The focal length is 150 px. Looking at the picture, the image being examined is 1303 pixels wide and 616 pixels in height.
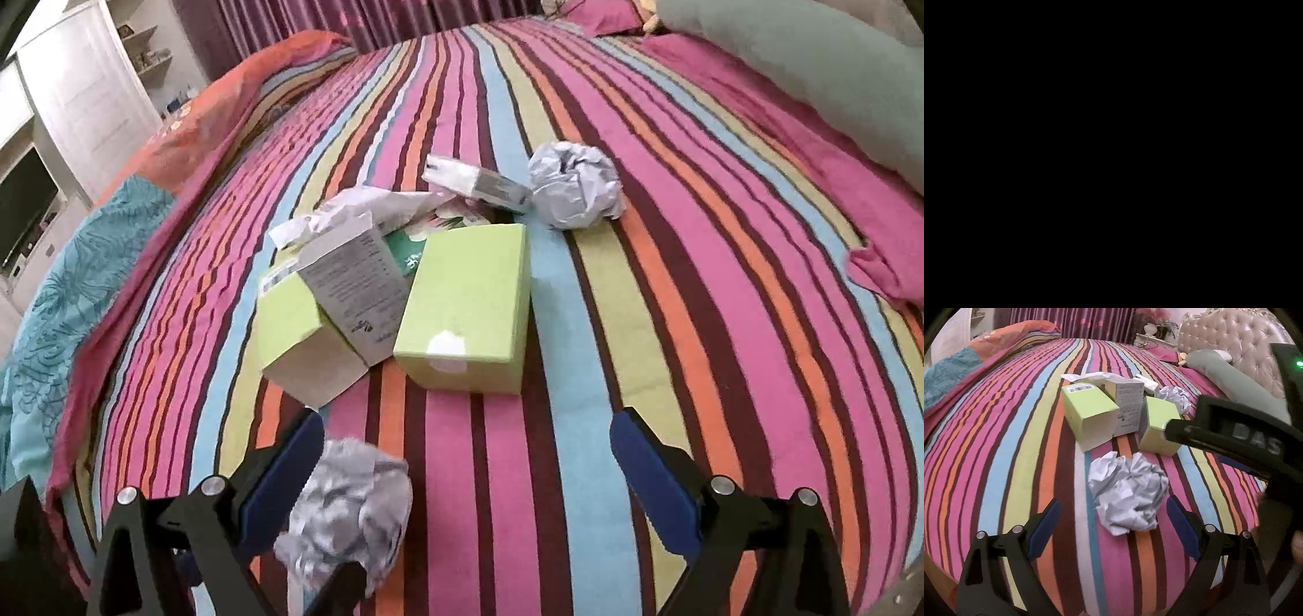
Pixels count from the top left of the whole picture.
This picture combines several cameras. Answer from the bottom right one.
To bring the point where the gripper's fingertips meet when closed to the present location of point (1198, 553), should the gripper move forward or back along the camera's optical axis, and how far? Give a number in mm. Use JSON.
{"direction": "back", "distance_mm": 77}

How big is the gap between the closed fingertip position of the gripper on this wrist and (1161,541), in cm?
7.3

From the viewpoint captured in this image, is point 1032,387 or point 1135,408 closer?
point 1135,408

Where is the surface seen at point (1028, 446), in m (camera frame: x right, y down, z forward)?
(-0.115, -0.021, 0.175)

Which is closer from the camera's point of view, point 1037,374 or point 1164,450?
point 1164,450

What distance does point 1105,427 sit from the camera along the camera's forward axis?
17.8cm

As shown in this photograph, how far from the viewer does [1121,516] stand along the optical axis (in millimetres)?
109

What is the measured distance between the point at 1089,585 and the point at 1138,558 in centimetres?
5.6

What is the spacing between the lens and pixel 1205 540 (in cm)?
6.0

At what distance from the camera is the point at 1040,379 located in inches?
11.72

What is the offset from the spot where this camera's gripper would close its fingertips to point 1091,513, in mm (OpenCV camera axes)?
(-22, 18, 11)

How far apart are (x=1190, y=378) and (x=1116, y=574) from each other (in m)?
0.831

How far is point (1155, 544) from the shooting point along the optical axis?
132 millimetres

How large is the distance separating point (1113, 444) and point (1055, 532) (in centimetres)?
13.5

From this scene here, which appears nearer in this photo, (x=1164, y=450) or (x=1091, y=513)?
(x=1091, y=513)

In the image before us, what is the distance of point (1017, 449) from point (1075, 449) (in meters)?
0.082

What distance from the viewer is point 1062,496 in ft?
0.483

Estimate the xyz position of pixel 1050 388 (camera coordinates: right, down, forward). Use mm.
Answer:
(-138, -162, 272)

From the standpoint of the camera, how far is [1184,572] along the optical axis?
0.116m

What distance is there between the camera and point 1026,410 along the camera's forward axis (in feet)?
0.712

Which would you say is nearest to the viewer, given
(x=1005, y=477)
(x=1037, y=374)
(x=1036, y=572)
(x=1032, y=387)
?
(x=1036, y=572)

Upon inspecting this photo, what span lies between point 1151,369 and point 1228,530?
615 millimetres

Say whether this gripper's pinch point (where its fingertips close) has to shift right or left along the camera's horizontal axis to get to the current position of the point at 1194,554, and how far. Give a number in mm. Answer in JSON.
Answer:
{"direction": "right", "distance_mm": 43}

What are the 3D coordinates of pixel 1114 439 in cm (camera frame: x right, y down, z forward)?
(0.2, -3.2, 21.0)

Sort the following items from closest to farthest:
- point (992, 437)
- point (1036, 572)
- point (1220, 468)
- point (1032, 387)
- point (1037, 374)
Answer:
point (1036, 572)
point (992, 437)
point (1220, 468)
point (1032, 387)
point (1037, 374)

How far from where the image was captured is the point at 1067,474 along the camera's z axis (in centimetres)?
16.4

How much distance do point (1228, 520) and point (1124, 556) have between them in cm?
17.4
